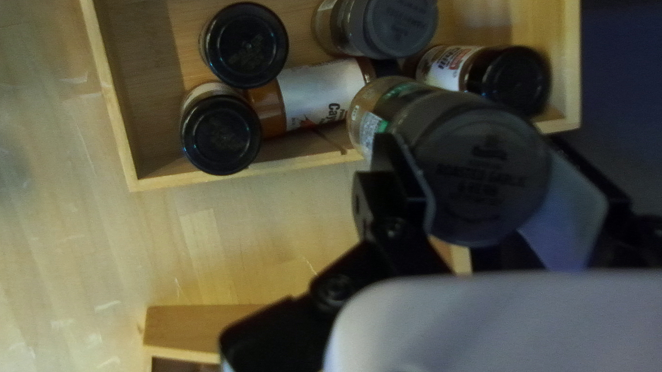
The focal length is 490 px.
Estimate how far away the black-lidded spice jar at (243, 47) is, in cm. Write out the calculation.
True size ≈ 4.4 cm
Endpoints: (215, 75), (276, 15)
Size in the image = √((276 - 215)² + (75 - 15)²) = 86 px
Depth = focal length · true size / size in the image = 490 · 4.4 / 86 = 25.1 cm
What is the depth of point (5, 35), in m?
0.338
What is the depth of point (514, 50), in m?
0.284
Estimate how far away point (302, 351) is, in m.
0.099
